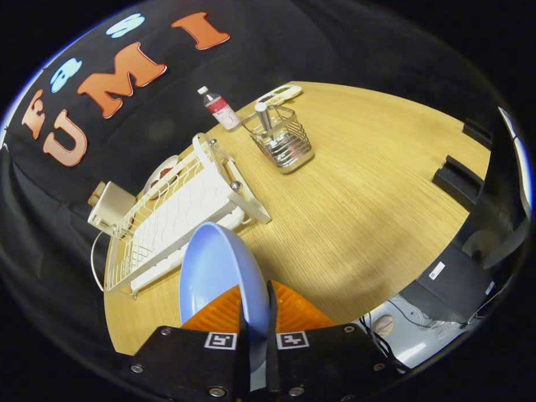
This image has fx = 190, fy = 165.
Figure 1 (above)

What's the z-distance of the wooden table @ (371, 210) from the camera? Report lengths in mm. 198mm
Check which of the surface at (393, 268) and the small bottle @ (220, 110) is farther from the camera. The small bottle @ (220, 110)
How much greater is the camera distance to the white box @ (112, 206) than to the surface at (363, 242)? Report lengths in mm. 283mm
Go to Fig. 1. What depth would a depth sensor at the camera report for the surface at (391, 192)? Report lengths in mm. 197mm
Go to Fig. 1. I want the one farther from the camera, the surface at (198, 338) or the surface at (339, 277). The surface at (339, 277)
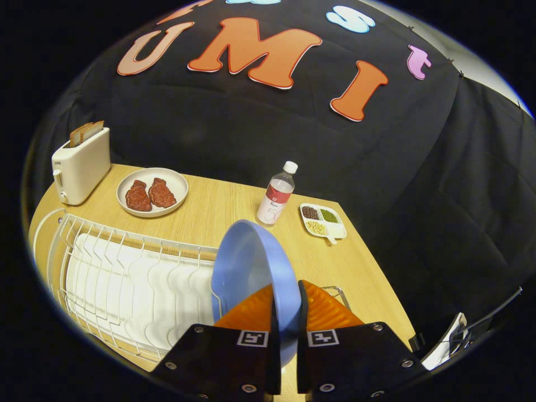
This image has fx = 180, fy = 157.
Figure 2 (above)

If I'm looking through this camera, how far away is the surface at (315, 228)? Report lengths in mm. 478mm
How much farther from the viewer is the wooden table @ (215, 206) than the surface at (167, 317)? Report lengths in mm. 264mm
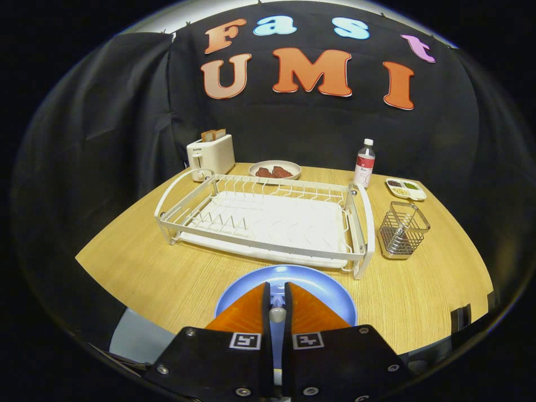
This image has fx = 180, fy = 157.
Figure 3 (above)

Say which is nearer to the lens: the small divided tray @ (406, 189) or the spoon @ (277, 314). The spoon
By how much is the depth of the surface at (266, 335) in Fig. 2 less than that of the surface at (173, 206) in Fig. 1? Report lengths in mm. 360mm
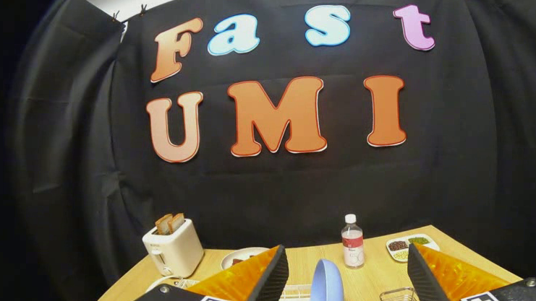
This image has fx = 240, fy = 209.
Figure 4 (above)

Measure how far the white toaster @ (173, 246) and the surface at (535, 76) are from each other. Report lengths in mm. 1405mm
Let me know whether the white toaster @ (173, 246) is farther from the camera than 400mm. Yes
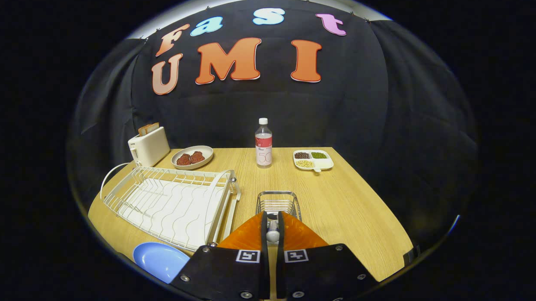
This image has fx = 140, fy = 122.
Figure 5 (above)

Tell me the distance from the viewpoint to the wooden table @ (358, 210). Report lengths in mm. 265mm
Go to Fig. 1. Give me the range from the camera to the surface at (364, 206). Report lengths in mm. 206mm
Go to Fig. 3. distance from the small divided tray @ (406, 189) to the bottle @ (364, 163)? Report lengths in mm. 206mm
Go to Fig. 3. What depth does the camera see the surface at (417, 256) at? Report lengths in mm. 269mm
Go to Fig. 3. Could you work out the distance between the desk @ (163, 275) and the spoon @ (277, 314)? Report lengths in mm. 279mm
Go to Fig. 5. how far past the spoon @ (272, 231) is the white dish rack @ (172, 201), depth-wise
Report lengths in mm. 198mm
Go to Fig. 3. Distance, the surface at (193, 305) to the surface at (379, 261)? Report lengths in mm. 334mm
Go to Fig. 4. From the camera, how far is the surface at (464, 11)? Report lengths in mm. 662mm
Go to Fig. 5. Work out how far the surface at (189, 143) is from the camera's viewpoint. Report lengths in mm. 748mm
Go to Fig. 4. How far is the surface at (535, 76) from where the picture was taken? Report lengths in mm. 399mm
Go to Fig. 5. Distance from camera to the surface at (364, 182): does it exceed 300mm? Yes
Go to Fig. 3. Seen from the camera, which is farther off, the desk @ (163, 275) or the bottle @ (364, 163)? The bottle
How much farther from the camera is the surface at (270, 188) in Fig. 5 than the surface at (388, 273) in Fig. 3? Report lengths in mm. 128mm
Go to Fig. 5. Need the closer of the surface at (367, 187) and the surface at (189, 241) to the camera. The surface at (189, 241)
